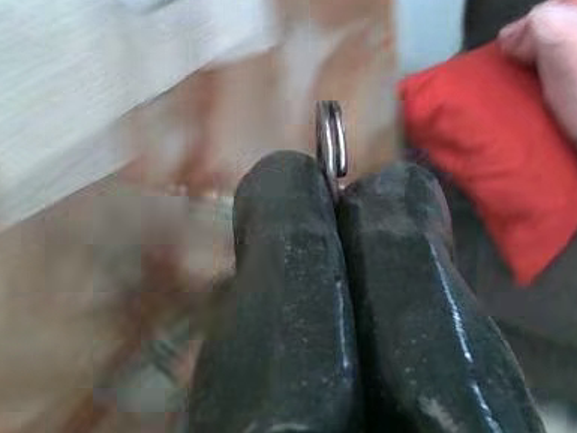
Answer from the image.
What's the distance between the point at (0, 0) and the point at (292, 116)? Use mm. 106 mm
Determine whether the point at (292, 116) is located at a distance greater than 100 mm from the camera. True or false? true
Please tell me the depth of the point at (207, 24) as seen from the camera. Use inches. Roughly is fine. 6 in
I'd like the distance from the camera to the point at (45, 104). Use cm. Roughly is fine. 13 cm
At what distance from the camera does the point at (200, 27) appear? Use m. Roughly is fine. 0.16 m
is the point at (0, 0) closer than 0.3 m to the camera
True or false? true
